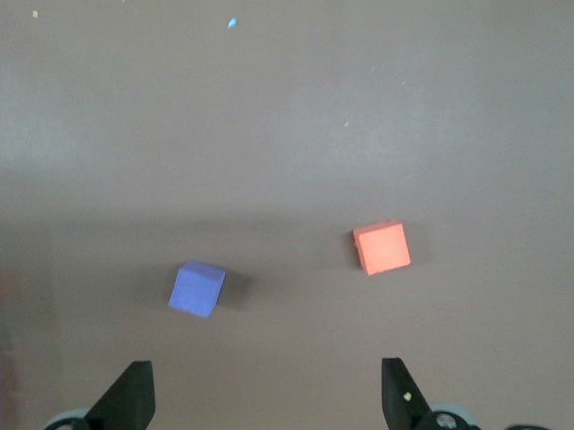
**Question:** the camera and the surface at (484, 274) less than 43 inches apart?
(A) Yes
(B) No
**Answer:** A

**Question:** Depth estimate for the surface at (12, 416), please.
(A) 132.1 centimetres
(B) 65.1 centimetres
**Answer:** B

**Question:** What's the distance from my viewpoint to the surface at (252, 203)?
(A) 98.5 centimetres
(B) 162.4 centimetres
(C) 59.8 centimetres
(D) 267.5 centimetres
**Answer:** C

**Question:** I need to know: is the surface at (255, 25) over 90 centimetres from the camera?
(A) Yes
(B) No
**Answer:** B

